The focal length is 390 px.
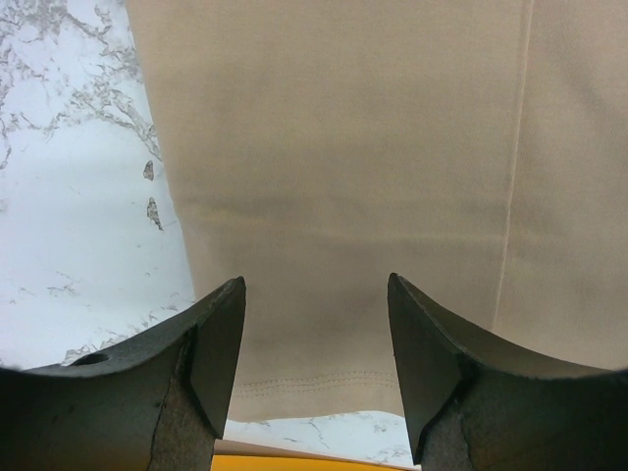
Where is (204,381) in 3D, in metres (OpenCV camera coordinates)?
(-0.029, 0.036, 0.096)

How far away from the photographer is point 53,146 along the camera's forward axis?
0.18 metres

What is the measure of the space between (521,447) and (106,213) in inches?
7.54

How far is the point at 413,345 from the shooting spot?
0.11 metres

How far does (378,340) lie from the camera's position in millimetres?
181

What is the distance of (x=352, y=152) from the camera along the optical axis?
14.8 centimetres

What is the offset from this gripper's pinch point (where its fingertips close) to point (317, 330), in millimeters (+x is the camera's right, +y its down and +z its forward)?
(1, 26, 35)

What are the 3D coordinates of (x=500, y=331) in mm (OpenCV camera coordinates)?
(78, 40, 164)

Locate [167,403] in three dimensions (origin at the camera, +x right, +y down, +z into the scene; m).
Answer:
(-0.029, 0.032, 0.074)

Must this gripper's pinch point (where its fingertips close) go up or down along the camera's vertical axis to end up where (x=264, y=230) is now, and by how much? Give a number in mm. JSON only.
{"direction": "up", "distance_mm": 22}

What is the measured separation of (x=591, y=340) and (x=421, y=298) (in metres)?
0.09

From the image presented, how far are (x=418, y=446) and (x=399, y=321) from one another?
0.122 feet

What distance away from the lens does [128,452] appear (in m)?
0.06

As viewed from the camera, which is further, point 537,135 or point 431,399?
point 537,135

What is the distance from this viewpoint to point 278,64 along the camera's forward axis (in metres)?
0.14

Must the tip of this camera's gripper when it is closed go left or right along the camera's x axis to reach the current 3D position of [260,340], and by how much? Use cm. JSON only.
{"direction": "left", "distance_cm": 2.8}

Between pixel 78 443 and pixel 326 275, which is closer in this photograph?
pixel 78 443

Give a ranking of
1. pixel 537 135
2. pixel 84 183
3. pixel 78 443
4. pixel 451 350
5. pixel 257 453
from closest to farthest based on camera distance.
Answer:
pixel 78 443 < pixel 451 350 < pixel 537 135 < pixel 84 183 < pixel 257 453

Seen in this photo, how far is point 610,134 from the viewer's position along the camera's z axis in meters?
0.13

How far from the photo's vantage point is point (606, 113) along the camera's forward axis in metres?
0.12

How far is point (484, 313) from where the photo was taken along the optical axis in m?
0.16

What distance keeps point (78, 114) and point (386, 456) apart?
0.755 feet

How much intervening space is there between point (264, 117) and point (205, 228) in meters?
0.06

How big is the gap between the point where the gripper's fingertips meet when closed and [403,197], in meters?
0.05

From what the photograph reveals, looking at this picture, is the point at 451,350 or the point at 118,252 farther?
the point at 118,252

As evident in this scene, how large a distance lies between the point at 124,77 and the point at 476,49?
13.6 cm

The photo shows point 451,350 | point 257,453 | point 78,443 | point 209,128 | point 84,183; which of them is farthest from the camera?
point 257,453
